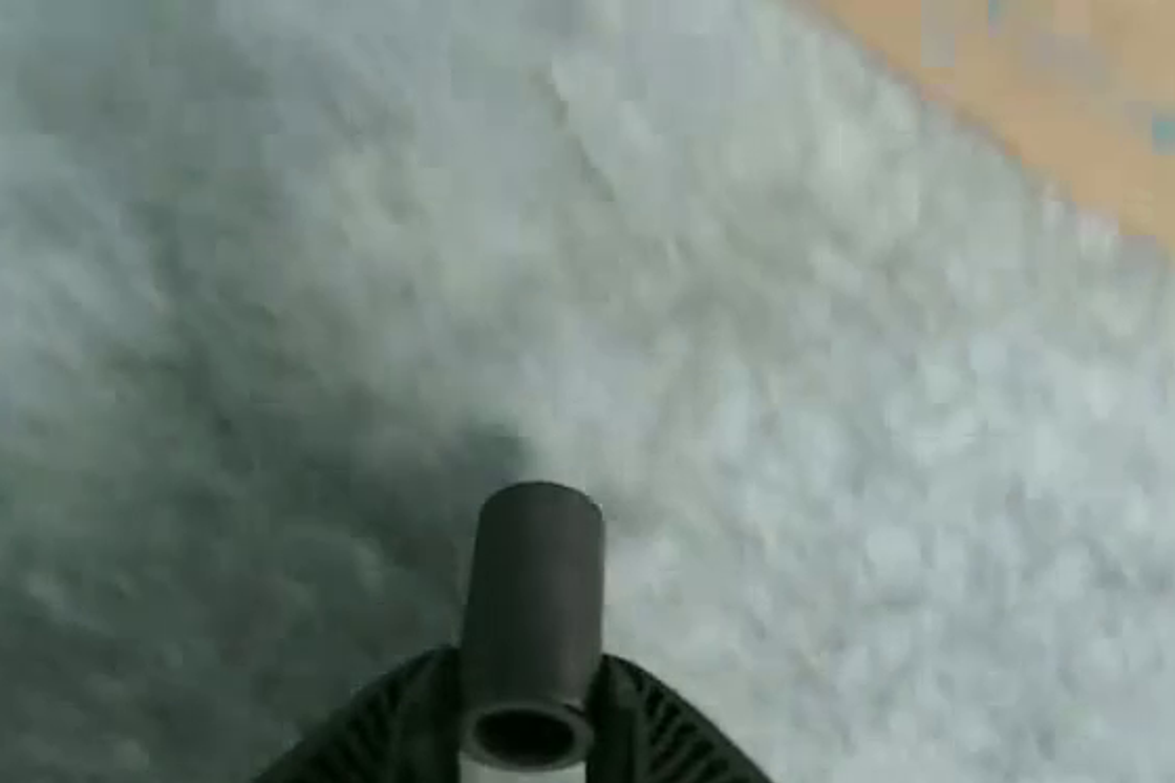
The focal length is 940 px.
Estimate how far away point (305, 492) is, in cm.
15.3
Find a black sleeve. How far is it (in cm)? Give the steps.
Pixel: (531, 607)
Opposite edges: (525, 771), (538, 482)
Apparent size = √((538 − 525)² + (771 − 482)²) = 289 px
True size ≈ 3.9 cm
Distance from the camera = focal length × true size / apparent size = 940 × 3.9 / 289 = 12.7 cm
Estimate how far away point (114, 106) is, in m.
0.162
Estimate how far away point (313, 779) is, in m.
0.098
